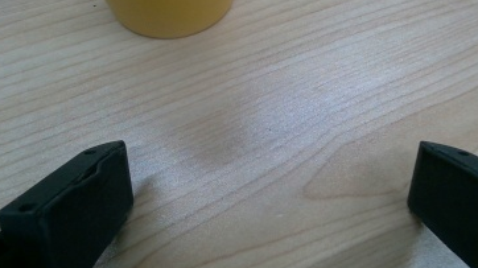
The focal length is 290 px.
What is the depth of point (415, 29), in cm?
13.3
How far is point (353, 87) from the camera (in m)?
0.118
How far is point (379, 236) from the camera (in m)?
0.092
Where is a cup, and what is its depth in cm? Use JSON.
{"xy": [167, 7], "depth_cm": 11.3}
